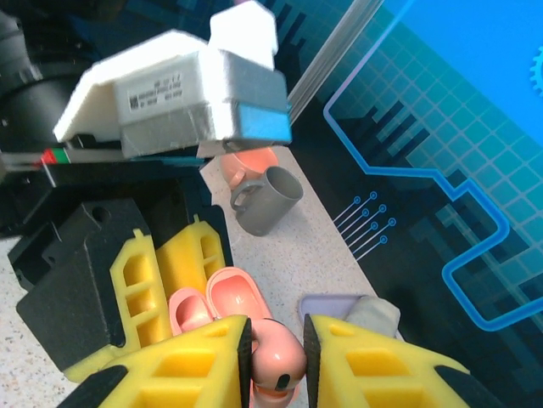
Q: How far off is the point at (75, 280) from whoever took this picture? Roughly is fine.
A: 11 cm.
Q: Does the point at (423, 181) appear deeper in the image than the point at (30, 51)?
A: Yes.
Q: how much deeper in the frame is the point at (75, 336) than the point at (188, 78)
Roughly is fine.
A: 3 cm.
Q: Where along the depth axis is the point at (238, 305), counting from the camera? Roughly is fine.
A: 14 cm.
Q: camera to the point at (19, 360) distance pls
Roughly is fine.
A: 33 cm.
Q: what's the real distance the point at (30, 51) to the point at (75, 280)
Roughly is fine.
A: 9 cm.
